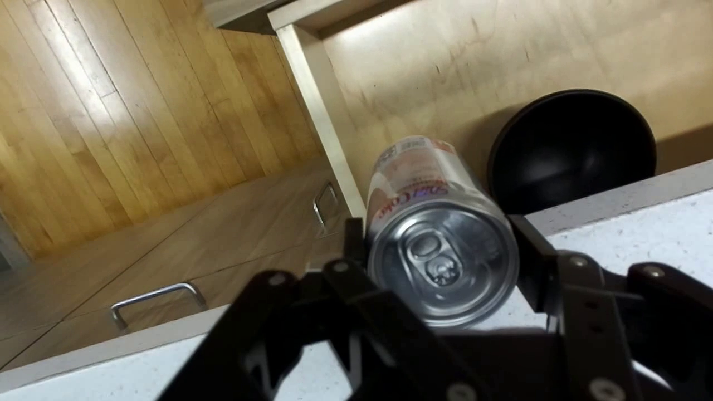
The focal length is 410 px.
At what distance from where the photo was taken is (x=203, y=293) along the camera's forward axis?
1.446 ft

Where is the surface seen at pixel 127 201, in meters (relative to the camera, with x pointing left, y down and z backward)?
(0.704, 0.003, -1.240)

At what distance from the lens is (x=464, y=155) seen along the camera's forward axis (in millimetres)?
372

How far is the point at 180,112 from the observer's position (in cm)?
113.3

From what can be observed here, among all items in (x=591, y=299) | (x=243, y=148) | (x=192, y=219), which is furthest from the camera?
(x=243, y=148)

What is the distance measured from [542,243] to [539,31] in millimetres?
259

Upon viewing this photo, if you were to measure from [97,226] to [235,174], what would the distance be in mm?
514

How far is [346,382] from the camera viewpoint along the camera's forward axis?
278mm

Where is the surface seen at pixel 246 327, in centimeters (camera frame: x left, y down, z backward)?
(2.7, 3.0, -9.7)

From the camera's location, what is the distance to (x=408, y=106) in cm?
36.5

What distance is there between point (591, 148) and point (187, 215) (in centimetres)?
87.6

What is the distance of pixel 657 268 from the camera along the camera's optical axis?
118mm

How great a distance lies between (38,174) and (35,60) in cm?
34.4

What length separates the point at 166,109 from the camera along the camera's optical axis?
3.726 ft

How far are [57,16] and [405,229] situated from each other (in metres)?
1.357

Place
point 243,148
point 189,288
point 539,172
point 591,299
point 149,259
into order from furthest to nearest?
1. point 243,148
2. point 149,259
3. point 189,288
4. point 539,172
5. point 591,299

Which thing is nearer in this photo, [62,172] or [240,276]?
[240,276]

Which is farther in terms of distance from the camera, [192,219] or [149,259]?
[192,219]

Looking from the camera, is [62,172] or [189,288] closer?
[189,288]

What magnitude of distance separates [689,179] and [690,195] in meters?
0.022

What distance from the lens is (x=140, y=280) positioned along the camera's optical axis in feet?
1.925

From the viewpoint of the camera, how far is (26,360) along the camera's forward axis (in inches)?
17.97

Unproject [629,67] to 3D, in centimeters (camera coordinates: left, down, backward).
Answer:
(-22.1, -10.8, -33.4)
